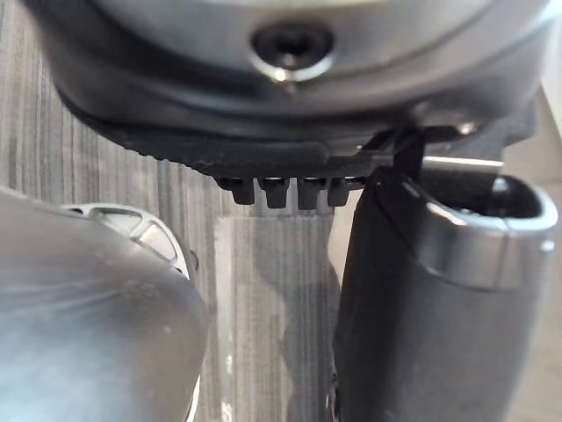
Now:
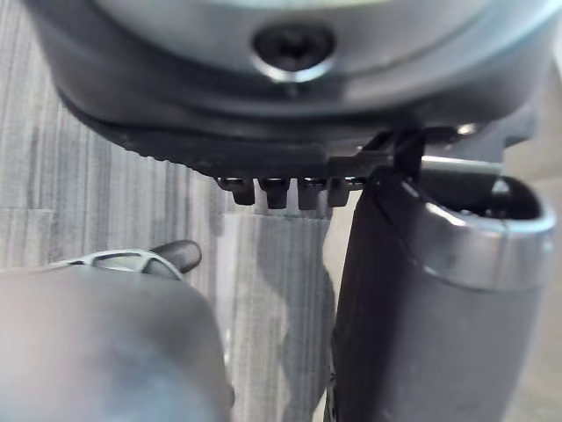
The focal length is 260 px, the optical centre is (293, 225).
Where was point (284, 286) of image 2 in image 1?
[280, 283]
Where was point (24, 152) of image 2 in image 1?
[0, 166]
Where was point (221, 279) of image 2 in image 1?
[220, 282]
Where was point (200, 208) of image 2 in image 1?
[194, 214]
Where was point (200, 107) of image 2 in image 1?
on the gripper
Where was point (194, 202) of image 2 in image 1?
[188, 208]
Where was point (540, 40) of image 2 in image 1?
on the gripper
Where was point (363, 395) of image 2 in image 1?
on the gripper
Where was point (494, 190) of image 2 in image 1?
on the gripper
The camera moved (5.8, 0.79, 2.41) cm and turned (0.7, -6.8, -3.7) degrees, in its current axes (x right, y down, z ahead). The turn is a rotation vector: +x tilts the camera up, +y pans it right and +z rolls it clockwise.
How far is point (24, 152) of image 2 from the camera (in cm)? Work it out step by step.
In image 1: (0, 166)
Lens distortion: too large to triangulate
Estimated depth: about 50.3 cm
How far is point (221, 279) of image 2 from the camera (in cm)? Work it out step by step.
In image 1: (220, 282)
Lens distortion: small
Without the rotation = (220, 282) rotated by (-0.7, 6.8, 3.7) degrees = (249, 280)
Parallax in x = 249 - 221 = 28 px
Pixels from centre = 249 - 293 = -44 px
Depth = (focal length * move right - pixels from centre * move ahead) / parallax = (260 * 5.8 - (-44) * 2.41) / 28 = (1508 - (-106.04)) / 28 = 1614.04 / 28 = 57.6 cm
